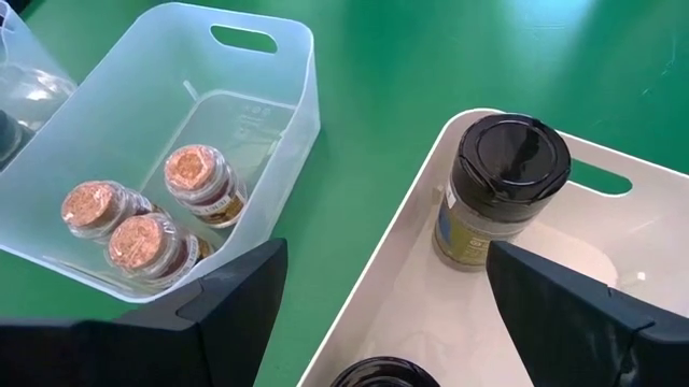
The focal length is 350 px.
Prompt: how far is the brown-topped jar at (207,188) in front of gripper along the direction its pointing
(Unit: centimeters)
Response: 10.4 centimeters

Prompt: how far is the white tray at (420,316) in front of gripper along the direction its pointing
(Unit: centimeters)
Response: 8.4 centimeters

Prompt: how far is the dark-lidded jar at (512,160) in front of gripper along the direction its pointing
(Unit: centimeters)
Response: 4.2 centimeters

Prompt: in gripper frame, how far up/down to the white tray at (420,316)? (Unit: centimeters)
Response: down: 9.0 centimeters

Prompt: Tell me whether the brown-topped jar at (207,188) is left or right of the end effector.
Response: left

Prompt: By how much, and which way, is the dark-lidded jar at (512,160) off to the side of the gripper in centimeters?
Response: right: 5.7 centimeters

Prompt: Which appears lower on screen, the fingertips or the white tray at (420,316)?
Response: the white tray at (420,316)

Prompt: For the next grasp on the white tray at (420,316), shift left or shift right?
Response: right

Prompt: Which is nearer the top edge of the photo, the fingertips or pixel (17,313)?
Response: the fingertips

